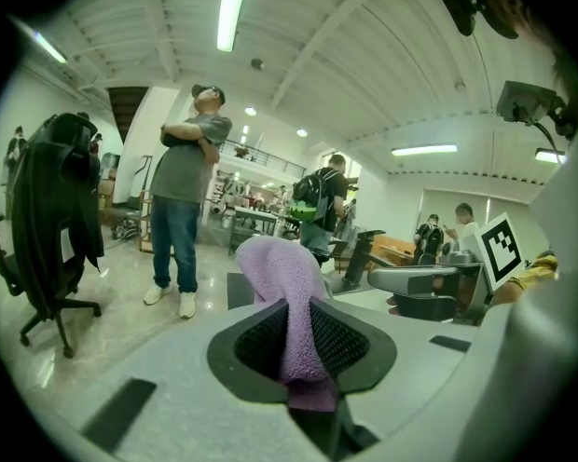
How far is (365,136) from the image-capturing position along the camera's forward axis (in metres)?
2.429

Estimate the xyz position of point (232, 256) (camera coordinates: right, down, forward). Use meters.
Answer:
(-0.932, 0.424, 2.235)

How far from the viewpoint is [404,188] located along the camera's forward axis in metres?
3.304

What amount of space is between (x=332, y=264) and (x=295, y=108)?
119.31 inches

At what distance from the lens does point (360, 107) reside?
5.608 feet

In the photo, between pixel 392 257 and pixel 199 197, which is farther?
pixel 392 257

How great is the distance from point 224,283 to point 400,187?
483.8 cm

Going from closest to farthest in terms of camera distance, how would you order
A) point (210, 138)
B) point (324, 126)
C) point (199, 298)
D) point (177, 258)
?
1. point (210, 138)
2. point (177, 258)
3. point (199, 298)
4. point (324, 126)

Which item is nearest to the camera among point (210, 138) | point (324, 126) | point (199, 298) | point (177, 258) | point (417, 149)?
point (210, 138)

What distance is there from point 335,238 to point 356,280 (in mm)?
2260

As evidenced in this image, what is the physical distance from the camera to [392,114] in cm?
153.6

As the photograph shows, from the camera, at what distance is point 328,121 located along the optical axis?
2.374 meters

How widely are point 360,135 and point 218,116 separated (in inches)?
115.58

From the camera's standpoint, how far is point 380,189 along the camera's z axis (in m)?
4.004

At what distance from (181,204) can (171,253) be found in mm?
1331

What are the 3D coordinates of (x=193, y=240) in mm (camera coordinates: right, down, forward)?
(-693, 71, 919)

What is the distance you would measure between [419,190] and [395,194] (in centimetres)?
71.2

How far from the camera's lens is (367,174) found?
4.523 metres

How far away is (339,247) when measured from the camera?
2.555 meters

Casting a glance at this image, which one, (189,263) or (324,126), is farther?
(324,126)

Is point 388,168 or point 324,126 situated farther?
point 388,168

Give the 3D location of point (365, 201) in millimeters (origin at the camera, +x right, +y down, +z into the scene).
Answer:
(2674, -1028, 4484)

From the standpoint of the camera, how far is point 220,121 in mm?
746
